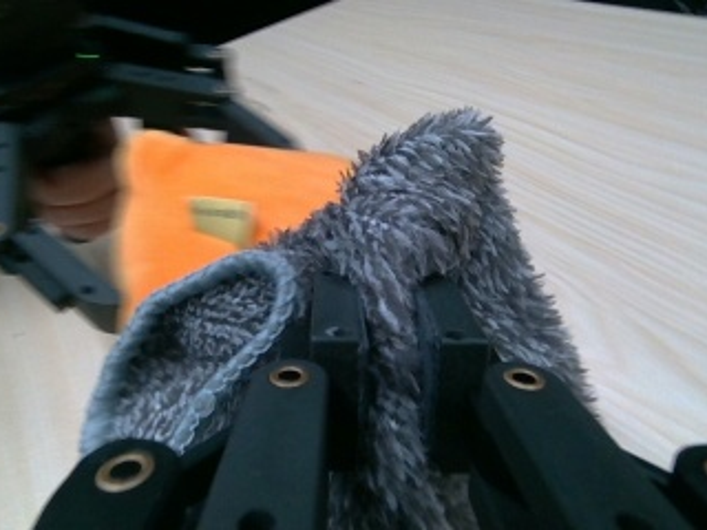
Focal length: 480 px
The real-world distance between the surface at (646, 100) and the surface at (193, 118) is approximately 12.3 inches.
The real-world distance between the surface at (491, 195) and the surface at (635, 129) is approximately 10.9 inches.
The real-world distance between the surface at (509, 436) and the surface at (219, 93) is approximately 6.9 inches.
The camera depth at the surface at (219, 93) is 7.5 inches.
The depth of the surface at (193, 118) is 7.5 inches.
The surface at (635, 129) sits 12.5 inches from the camera.
Of the surface at (509, 436) and the surface at (646, 100), the one with the larger depth is the surface at (646, 100).
The camera sees the surface at (491, 195) at a depth of 3.9 inches.
